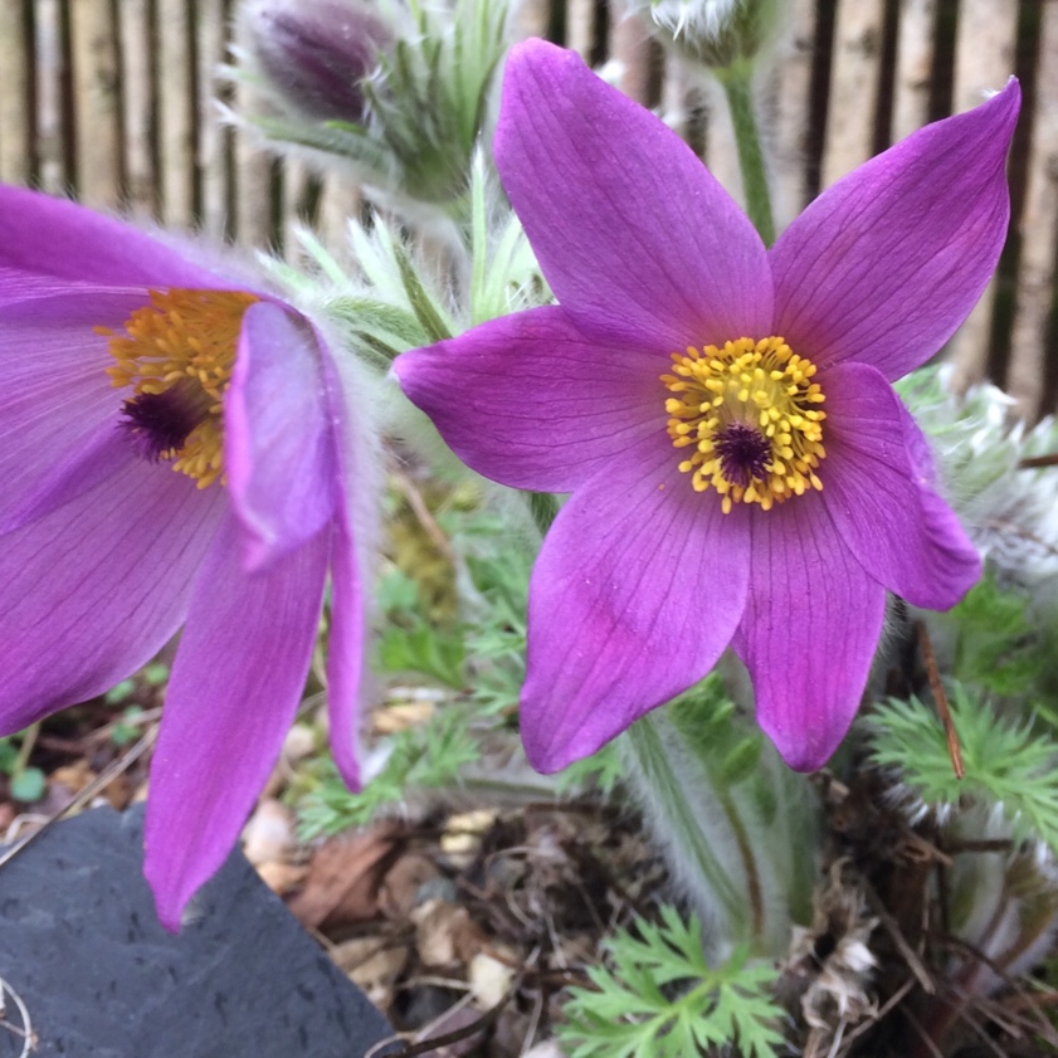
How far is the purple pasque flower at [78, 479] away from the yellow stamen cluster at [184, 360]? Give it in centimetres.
1.5 centimetres
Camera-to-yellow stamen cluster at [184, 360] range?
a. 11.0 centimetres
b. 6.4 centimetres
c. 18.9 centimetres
c.
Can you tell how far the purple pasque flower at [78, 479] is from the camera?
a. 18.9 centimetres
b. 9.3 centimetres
a.
